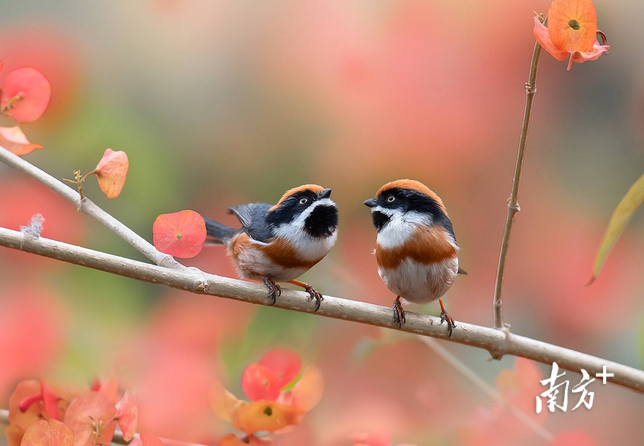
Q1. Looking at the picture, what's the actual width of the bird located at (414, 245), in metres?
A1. ~0.040 m.

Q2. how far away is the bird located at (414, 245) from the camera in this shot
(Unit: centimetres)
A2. ~43.0 cm.

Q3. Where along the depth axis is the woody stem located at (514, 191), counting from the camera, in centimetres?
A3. ~38.5 cm.

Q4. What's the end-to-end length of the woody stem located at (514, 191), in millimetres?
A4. ~125 mm.

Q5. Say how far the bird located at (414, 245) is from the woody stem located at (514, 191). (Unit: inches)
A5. ~2.5 in.

